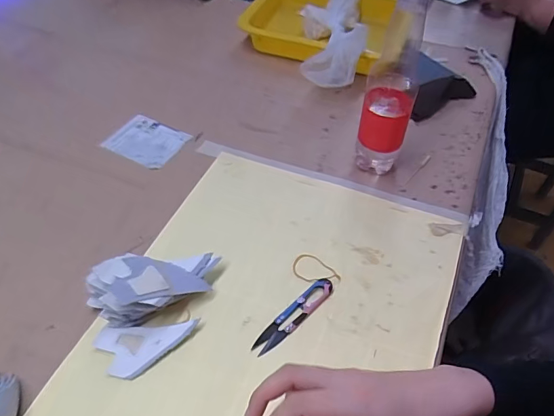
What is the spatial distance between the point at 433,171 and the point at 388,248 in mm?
144

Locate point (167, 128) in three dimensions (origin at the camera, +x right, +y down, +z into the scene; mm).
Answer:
(-136, -97, 588)

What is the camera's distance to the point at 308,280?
1.410 feet

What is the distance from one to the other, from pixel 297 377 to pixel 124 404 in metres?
0.16

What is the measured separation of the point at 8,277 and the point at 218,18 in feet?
1.77

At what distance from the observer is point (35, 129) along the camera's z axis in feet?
1.94

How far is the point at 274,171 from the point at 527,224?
1167mm

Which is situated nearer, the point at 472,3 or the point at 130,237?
the point at 130,237

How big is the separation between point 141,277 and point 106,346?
0.235 feet

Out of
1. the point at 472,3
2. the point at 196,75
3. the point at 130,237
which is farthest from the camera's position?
the point at 472,3

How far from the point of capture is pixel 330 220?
1.587 ft

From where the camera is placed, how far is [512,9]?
2.886ft

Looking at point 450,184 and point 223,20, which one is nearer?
point 450,184

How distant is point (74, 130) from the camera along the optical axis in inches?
23.04

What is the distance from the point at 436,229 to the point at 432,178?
3.35 inches

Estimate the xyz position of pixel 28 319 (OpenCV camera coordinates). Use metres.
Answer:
(-0.228, 0.107, 0.416)

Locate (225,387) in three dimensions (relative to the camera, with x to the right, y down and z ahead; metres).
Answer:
(-0.043, 0.155, 0.357)

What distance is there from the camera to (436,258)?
1.453 ft

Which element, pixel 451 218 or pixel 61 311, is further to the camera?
pixel 451 218

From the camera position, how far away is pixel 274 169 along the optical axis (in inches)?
21.26

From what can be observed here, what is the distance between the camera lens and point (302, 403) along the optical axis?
0.28 meters

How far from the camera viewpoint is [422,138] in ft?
1.88

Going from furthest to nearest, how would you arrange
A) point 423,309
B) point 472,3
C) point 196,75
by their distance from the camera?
point 472,3 > point 196,75 > point 423,309
